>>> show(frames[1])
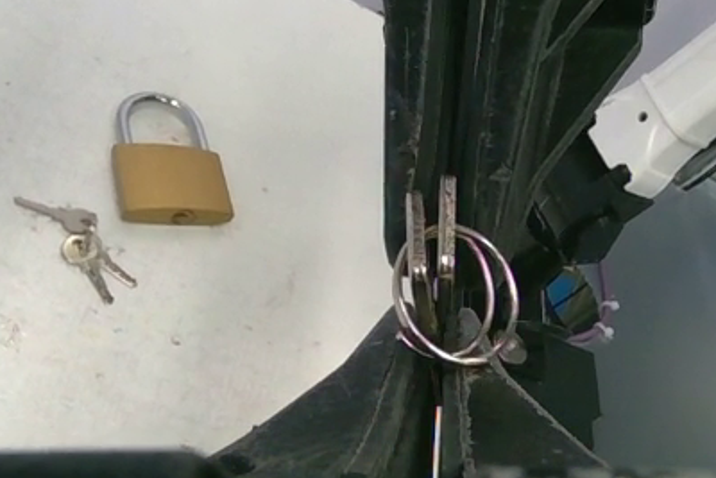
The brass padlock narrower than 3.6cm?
no

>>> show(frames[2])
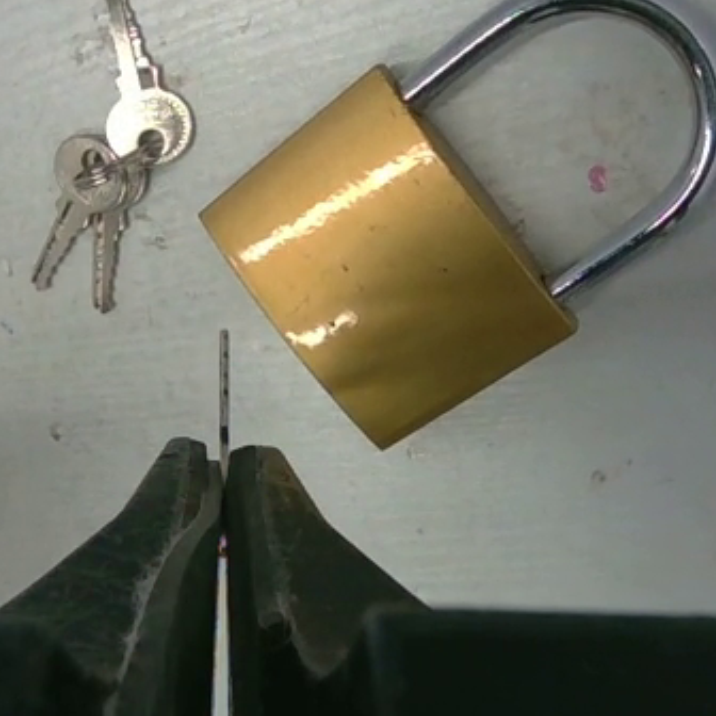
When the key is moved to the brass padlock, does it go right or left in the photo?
right

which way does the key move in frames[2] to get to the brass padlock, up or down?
down

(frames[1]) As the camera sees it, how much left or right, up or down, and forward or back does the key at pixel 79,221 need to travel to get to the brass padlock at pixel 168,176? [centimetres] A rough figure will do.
right 4, then up 3, then forward 3

